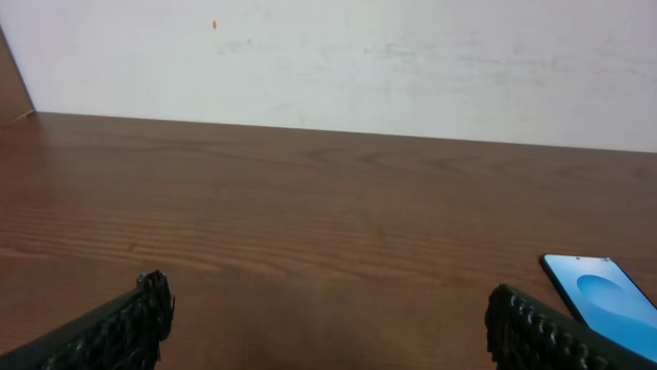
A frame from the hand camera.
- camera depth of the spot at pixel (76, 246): 33.8 cm.
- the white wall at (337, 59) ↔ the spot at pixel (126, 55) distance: 36.1 cm.
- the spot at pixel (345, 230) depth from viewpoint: 38.1 cm.
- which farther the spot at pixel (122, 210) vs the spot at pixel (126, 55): The spot at pixel (126, 55).
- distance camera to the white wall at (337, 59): 55.3 cm.
